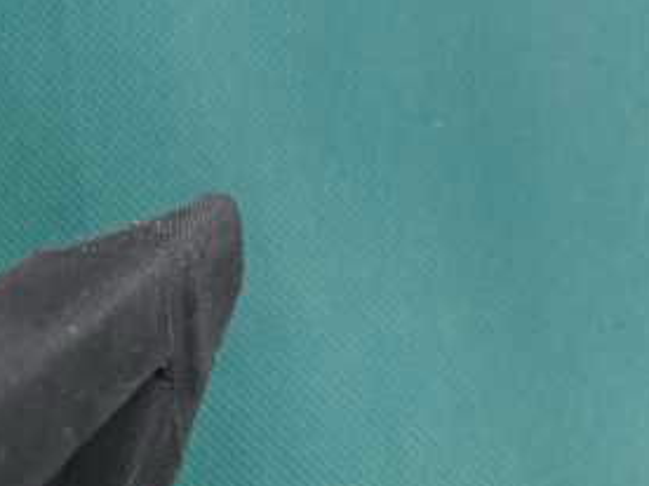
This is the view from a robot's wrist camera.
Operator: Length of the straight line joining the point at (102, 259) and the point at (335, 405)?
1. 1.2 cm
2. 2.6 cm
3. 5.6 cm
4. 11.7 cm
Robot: 4
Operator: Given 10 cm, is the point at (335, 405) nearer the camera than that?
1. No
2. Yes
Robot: 1
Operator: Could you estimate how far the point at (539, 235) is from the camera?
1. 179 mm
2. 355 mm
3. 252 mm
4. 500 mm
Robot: 3
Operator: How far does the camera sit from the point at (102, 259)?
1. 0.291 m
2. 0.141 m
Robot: 2
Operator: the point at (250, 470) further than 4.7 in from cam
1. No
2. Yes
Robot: 2
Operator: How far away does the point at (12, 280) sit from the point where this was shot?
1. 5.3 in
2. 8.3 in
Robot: 1
